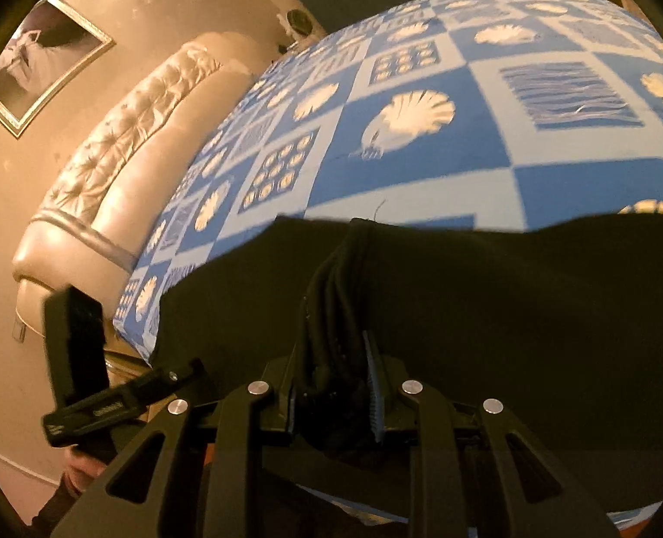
- How far away does the spot at pixel (232, 399) sit from the point where this was shot?
A) 4.9 centimeters
B) 7.0 centimeters
- B
- What's the range from the camera to the spot at pixel (185, 201)?
A) 18.4 centimeters
B) 37.7 centimeters
C) 77.0 centimeters
- C
- Find the distance between the spot at pixel (253, 185) and the camera.
A) 44.9 centimeters
B) 92.3 centimeters
- A
- Need the closer of the spot at pixel (369, 211) and the spot at pixel (325, 196) to the camera.
A) the spot at pixel (325, 196)
B) the spot at pixel (369, 211)
- B
- Does the gap between the lens and the spot at pixel (485, 85) exceed 50 centimeters?
A) Yes
B) No
- B
